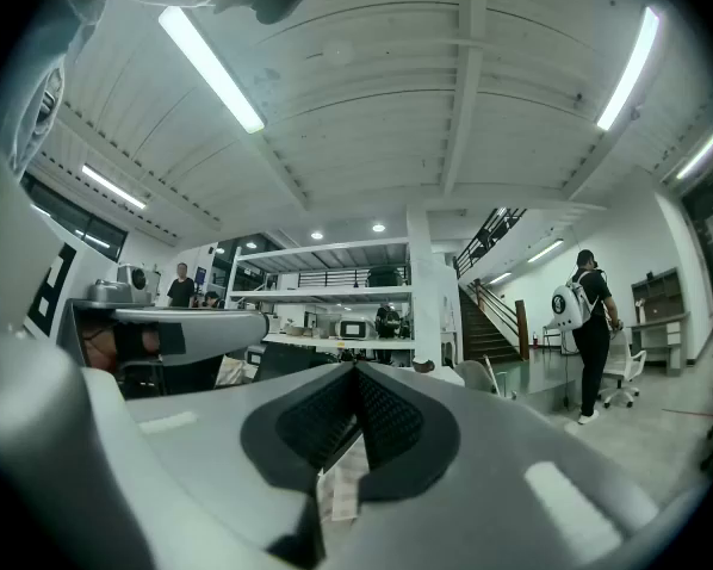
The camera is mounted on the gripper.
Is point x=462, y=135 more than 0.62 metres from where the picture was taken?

Yes.

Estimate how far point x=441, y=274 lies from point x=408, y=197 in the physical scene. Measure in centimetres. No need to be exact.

About 228 centimetres, straight-line.

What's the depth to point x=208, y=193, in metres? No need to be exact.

Estimated at 2.09 metres.

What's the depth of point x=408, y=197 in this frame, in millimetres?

I'd say 2078 millimetres.

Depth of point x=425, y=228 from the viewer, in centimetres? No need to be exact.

Estimated at 188 centimetres.

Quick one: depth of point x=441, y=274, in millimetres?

I'd say 3765 millimetres.

